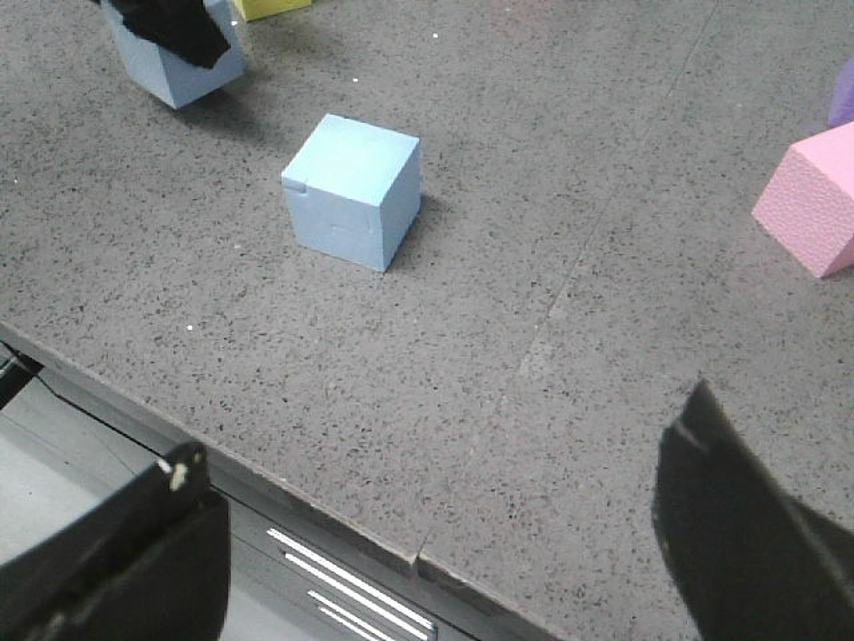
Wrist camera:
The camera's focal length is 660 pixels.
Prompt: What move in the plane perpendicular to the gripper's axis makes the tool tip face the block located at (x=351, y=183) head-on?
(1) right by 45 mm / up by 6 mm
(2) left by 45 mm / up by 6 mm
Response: (2)

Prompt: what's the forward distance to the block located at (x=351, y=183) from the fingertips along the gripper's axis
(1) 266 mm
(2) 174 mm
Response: (1)

